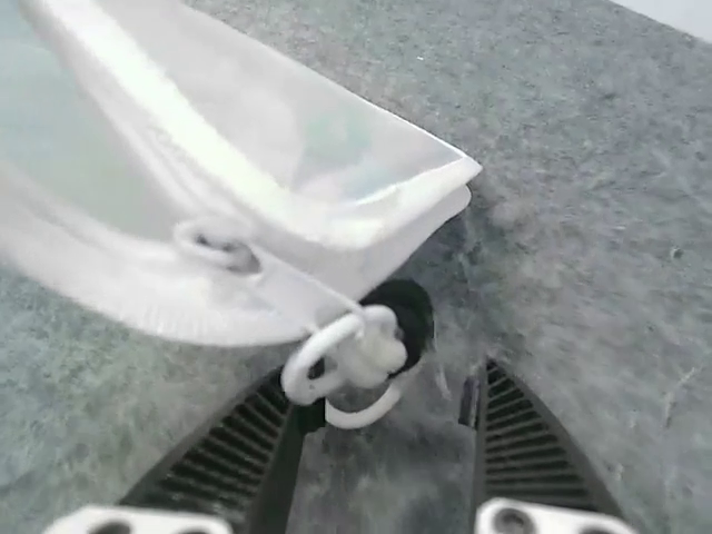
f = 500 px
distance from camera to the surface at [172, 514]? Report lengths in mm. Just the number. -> 72
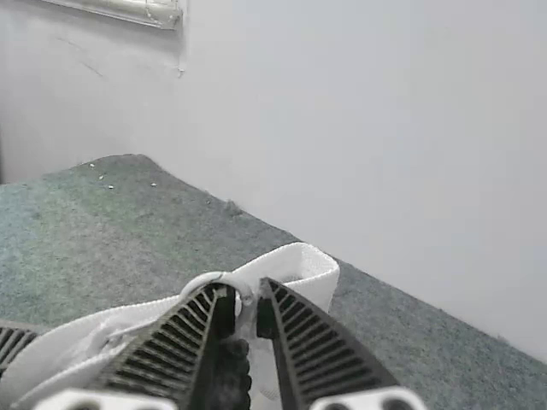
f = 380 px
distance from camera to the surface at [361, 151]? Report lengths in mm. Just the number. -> 495
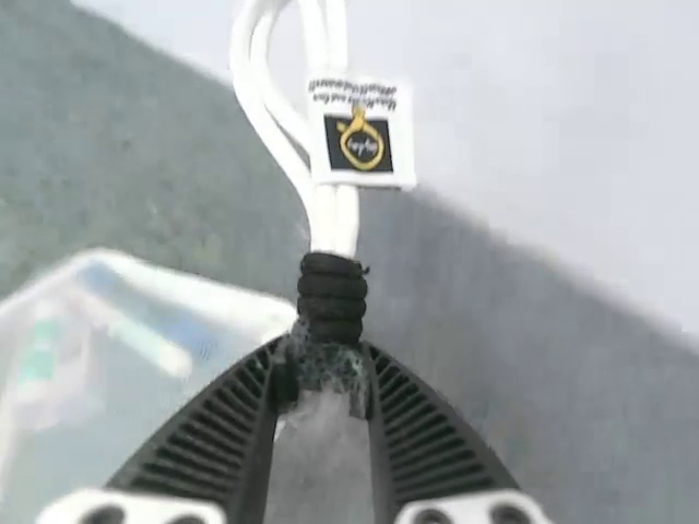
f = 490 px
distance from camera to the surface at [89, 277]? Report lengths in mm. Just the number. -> 339
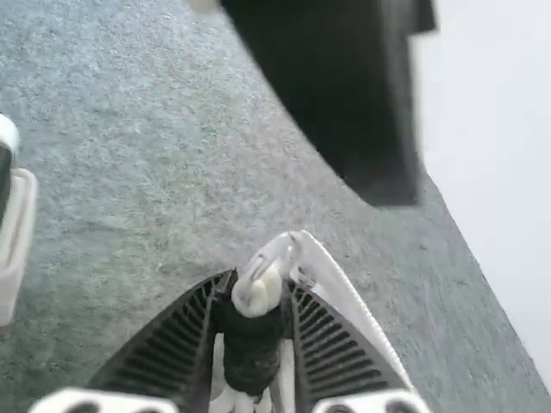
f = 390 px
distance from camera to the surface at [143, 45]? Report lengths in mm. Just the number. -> 410
